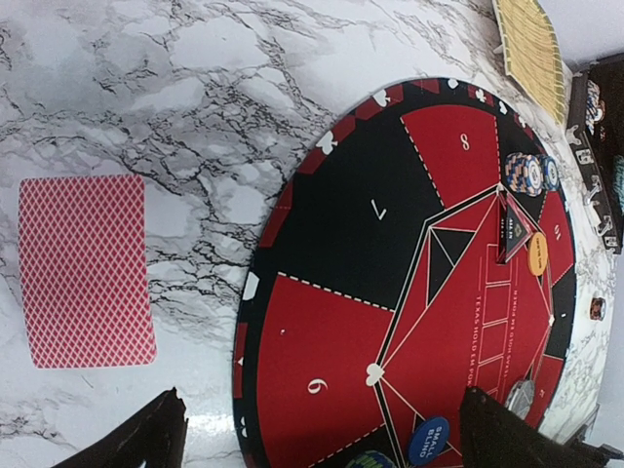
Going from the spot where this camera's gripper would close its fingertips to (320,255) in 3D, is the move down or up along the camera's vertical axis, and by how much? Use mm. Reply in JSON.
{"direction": "up", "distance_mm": 44}

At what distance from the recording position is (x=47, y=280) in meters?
0.114

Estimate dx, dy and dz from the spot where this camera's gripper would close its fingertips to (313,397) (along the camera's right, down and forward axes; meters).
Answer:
(-0.004, 0.044, 0.096)

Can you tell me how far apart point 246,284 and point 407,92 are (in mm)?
179

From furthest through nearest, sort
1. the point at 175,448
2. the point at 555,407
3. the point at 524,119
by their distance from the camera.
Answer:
1. the point at 555,407
2. the point at 524,119
3. the point at 175,448

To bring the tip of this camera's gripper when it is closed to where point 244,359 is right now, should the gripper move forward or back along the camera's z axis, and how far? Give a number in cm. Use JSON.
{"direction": "forward", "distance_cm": 7.7}

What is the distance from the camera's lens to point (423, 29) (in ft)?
0.793

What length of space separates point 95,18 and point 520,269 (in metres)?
0.407

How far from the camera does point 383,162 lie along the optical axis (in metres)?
0.213

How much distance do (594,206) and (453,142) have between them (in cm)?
40.8

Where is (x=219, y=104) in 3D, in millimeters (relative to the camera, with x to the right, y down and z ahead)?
(-54, -75, 167)

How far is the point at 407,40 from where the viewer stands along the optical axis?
231mm

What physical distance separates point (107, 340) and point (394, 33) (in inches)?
11.16

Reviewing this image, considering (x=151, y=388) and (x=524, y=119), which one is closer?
(x=151, y=388)

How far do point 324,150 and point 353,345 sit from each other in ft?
0.402

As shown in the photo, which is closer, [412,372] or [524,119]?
[412,372]

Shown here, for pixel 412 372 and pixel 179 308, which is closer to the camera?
pixel 179 308

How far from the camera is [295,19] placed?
0.187 metres

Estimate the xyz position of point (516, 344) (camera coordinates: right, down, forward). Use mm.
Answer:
(211, 111, 296)

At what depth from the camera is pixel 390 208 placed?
215 mm

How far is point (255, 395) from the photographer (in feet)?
0.566

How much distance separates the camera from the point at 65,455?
4.76 inches

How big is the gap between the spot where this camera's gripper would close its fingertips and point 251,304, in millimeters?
89

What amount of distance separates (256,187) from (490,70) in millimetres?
289

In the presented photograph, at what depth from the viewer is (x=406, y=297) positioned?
0.221m

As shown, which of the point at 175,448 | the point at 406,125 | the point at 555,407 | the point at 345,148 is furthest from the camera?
the point at 555,407

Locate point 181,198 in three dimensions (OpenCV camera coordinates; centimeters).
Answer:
(-7.0, -2.2, 15.8)
